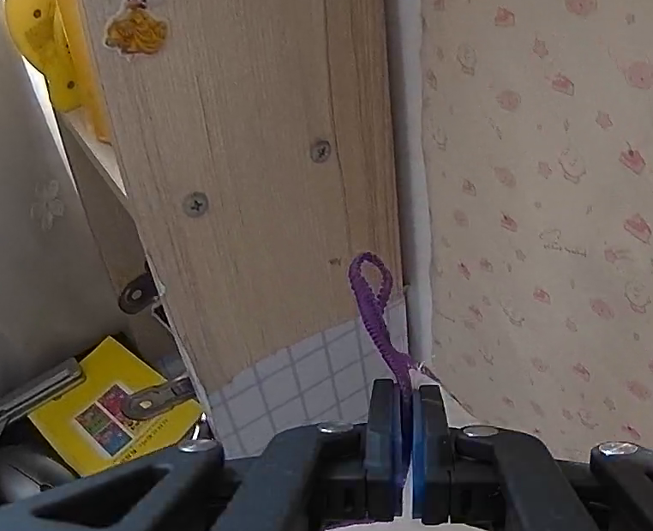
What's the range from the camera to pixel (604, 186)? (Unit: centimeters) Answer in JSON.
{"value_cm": 20}
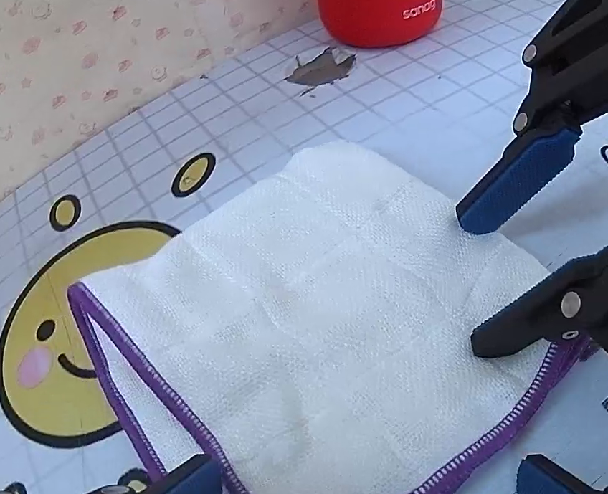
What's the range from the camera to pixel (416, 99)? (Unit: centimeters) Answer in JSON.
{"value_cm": 27}
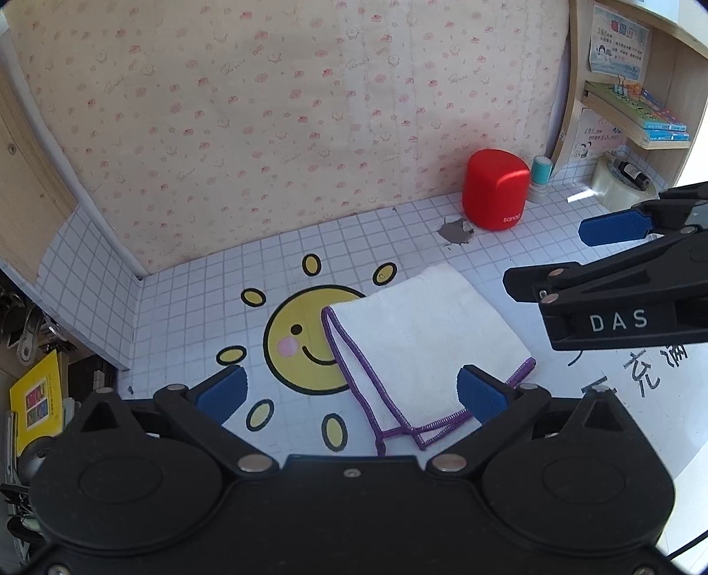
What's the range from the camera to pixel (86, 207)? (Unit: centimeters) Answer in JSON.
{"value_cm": 27}
